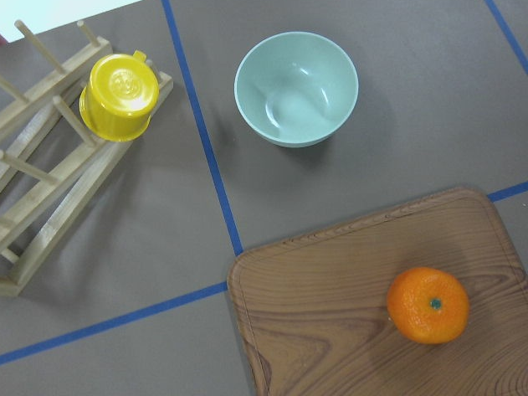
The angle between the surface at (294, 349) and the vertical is 89 degrees.
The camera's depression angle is 74 degrees.
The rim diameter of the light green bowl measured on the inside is 127 mm.
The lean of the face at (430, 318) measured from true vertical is 79 degrees.
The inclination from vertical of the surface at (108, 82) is 59 degrees.
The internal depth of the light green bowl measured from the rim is 53 mm.
